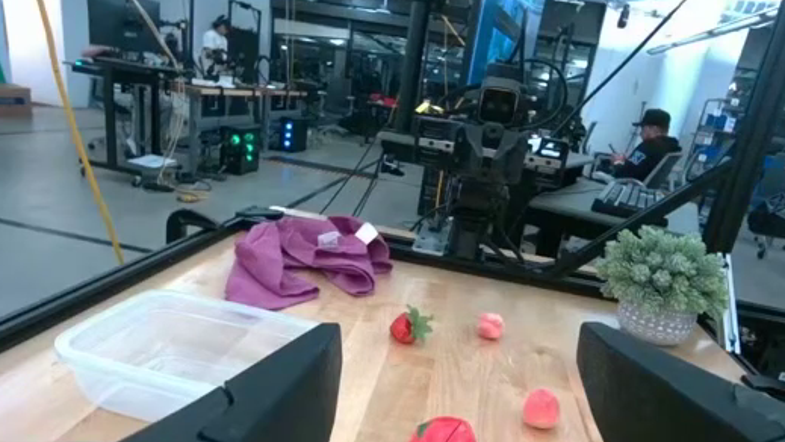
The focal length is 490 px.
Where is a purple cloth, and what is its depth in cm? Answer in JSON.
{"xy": [279, 249], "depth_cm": 66.9}
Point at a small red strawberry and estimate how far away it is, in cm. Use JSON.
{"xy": [409, 326], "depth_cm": 51.9}
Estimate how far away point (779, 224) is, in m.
0.806
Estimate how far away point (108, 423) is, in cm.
34.5
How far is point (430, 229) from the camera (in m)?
0.891
